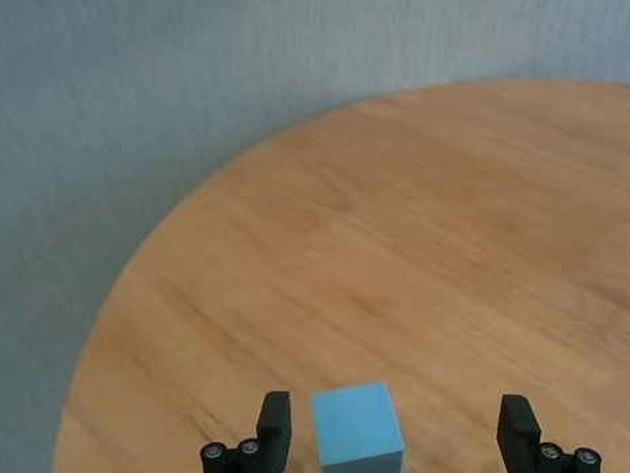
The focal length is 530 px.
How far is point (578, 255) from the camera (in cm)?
30.9
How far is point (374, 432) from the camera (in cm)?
19.0
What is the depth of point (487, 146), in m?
0.401
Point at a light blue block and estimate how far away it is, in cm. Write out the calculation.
Pixel: (358, 434)
Edges: (318, 448), (400, 433)
Size in pixels = √((400 − 318)² + (448 − 433)²) = 83 px
Real size ≈ 3.0 cm
Distance from the camera = focal length × real size ÷ size in pixels = 530 × 3.0 ÷ 83 = 19.2 cm
